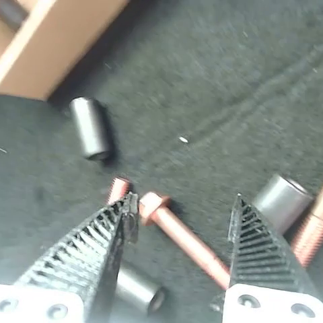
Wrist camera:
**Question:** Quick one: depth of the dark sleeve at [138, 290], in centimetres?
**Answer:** Roughly 16.5cm

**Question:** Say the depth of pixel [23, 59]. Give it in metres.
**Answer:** Roughly 0.179m

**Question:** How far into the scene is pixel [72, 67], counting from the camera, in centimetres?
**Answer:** Roughly 21.2cm

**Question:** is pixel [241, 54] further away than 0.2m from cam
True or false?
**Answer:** False

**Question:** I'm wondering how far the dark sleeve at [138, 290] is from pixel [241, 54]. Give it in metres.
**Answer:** Roughly 0.134m

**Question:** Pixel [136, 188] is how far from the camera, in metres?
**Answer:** Roughly 0.187m

